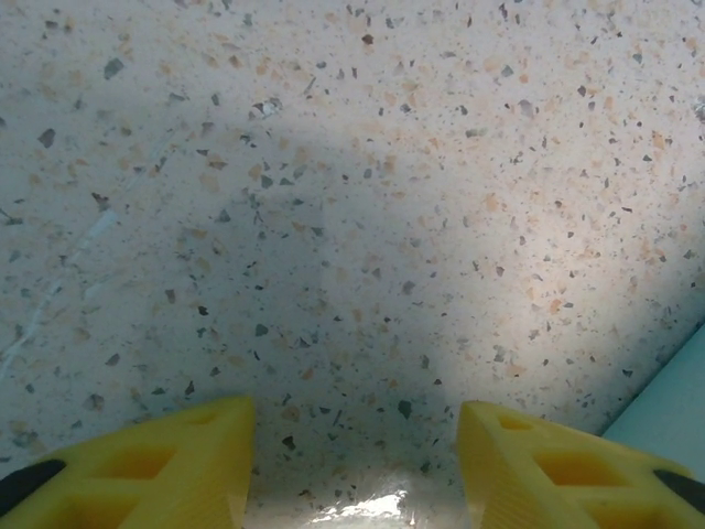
how far away is the spot at x=182, y=60 from the camera in this shot
Measure in millimetres. 88 millimeters
What depth would a depth sensor at the camera report for the spot at x=179, y=189? Measure in millimetres. 89 millimeters
depth from camera for the spot at x=334, y=400
Measure in millimetres. 98 millimeters
